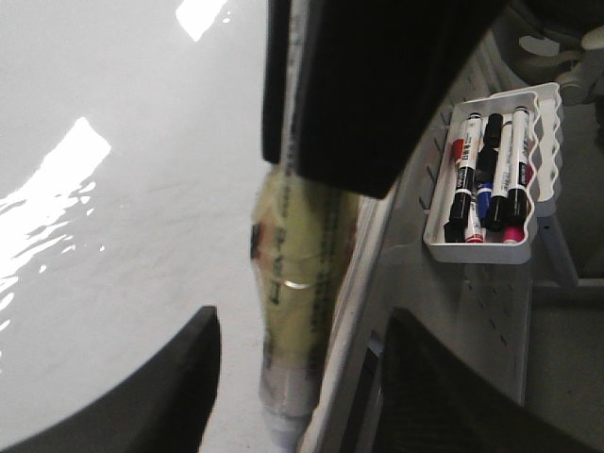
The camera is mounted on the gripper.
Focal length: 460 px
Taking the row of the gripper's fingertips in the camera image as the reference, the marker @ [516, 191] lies above it.
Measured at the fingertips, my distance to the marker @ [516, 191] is 0.346 m.
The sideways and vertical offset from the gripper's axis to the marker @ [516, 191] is 0.189 m right and 0.057 m down.
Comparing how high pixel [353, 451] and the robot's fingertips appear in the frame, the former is lower.
